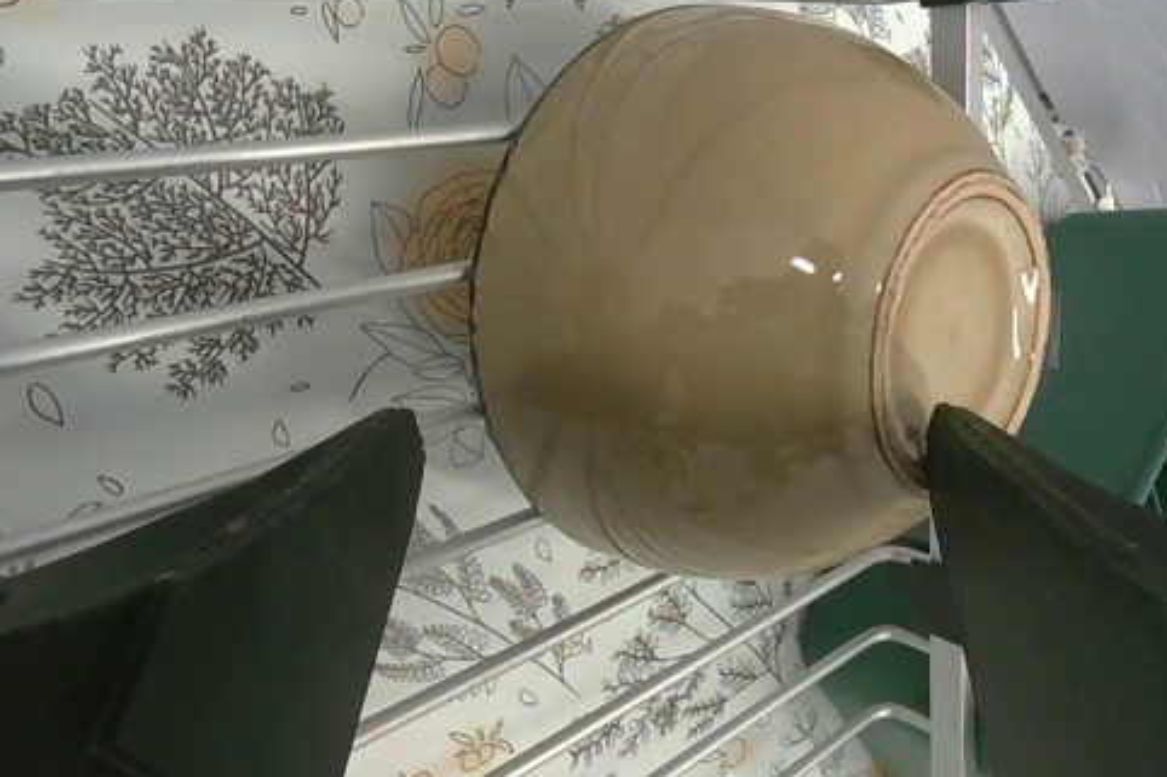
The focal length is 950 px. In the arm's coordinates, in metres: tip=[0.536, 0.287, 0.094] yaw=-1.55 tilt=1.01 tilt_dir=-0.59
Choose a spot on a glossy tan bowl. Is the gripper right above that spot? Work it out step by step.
Glossy tan bowl: pixel (756, 245)
Where the gripper would land: (670, 428)
Offset right in the picture ≈ 0.001 m
Offset up in the picture ≈ 0.029 m
Picture right, in the arm's axes = (cos(yaw), sin(yaw)) = (cos(-1.55), sin(-1.55)) = (0.021, -1.000)
Picture up, in the arm's axes = (-sin(yaw), cos(yaw)) = (1.000, 0.021)
Move = offset right × picture right + offset up × picture up = 0.001 × (0.021, -1.000) + 0.029 × (1.000, 0.021) = (0.029, 0.000) m
Target = tip + move = (0.536, 0.287) + (0.029, 0.000) = (0.565, 0.287) m
Length of the move = √(0.029² + 0.000²) = 0.029 m
Lined up (within 0.02 m)? 0.029 ≥ 0.02, so no
